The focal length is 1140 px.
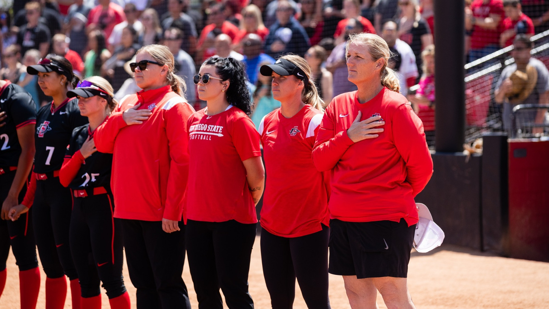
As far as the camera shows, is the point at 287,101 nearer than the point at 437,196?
Yes

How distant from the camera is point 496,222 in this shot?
1271 cm

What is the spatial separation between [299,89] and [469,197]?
6577mm

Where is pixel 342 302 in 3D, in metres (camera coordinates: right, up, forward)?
(0.59, -1.28, 9.84)

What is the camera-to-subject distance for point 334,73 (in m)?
16.2

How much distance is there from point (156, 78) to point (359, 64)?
184cm

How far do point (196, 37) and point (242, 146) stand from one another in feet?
47.1

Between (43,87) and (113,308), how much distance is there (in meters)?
2.00

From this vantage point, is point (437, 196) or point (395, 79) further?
point (437, 196)

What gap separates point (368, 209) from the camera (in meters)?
5.80

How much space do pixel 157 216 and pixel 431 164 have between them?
1860 mm

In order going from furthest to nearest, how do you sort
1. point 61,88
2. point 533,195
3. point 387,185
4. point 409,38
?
1. point 409,38
2. point 533,195
3. point 61,88
4. point 387,185

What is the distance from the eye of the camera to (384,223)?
19.1 ft

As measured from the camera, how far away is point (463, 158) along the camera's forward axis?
13.1m

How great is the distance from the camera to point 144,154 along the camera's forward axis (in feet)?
23.1

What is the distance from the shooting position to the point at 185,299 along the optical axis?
23.0ft

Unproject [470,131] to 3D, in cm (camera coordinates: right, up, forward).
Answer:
(265, 32, 1540)

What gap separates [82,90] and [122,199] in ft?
3.23

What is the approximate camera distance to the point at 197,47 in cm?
2050

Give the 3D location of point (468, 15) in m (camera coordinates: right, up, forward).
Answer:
(2.94, 2.11, 17.27)

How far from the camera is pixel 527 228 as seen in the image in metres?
12.5

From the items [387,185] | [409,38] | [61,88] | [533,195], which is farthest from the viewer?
[409,38]
